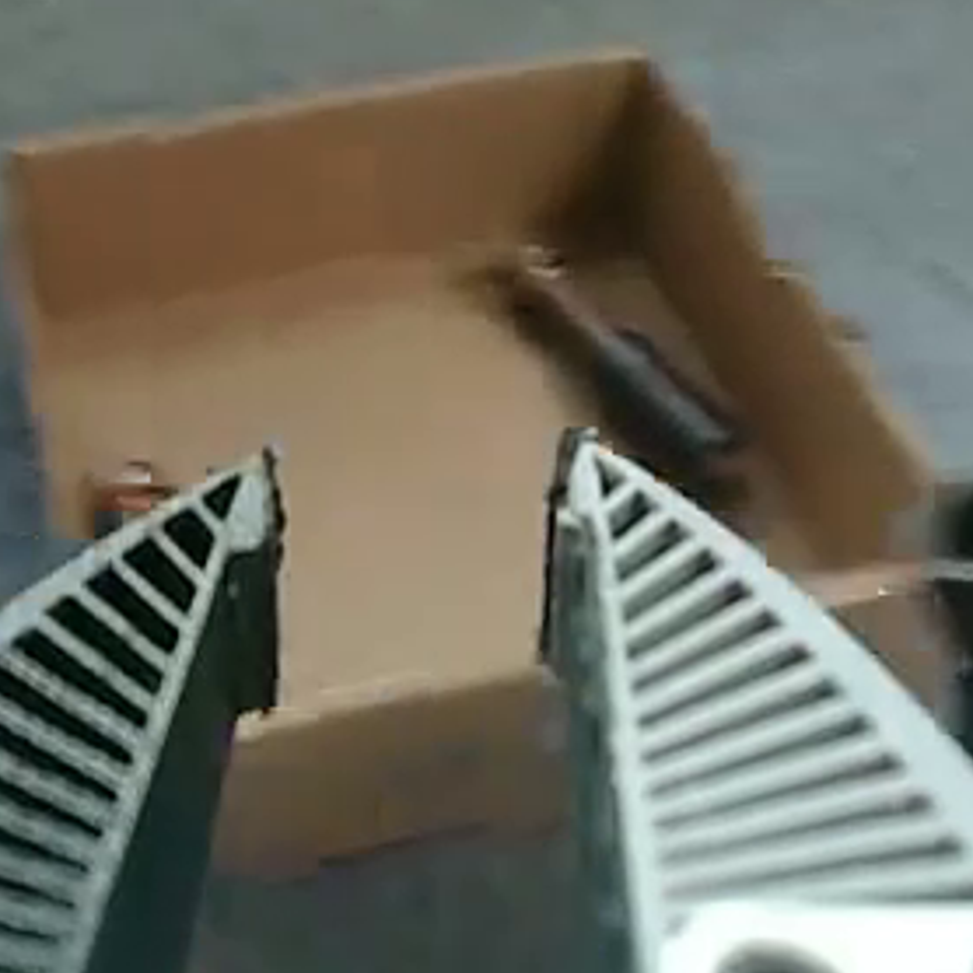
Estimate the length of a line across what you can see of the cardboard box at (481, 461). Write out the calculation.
True span: about 16.4 cm
Edges: (415, 82), (545, 819)
Span in pixels = sqrt((545 - 415)^2 + (819 - 82)^2) = 748 px
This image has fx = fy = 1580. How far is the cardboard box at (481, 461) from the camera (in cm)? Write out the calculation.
Depth = focal length * true span / span in pixels = 1580 * 16.4 / 748 = 34.6 cm
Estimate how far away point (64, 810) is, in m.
0.089
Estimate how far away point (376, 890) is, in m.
0.279
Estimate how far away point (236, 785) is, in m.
0.259
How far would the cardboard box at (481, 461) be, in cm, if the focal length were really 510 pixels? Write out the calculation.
Depth = focal length * true span / span in pixels = 510 * 16.4 / 748 = 11.2 cm
